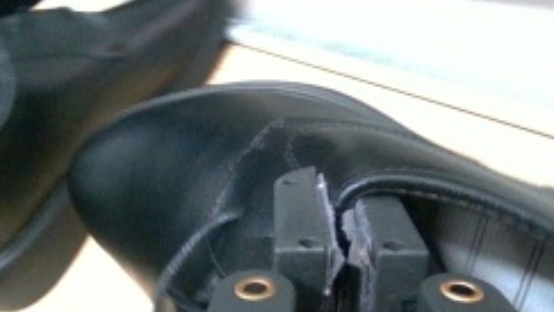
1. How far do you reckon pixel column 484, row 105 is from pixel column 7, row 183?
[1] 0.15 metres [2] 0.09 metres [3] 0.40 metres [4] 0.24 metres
4
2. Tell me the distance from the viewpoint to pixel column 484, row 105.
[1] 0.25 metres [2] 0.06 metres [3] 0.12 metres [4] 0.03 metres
1
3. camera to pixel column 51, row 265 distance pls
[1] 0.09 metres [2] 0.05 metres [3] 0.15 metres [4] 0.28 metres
4
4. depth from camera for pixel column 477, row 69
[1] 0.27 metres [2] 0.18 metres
1
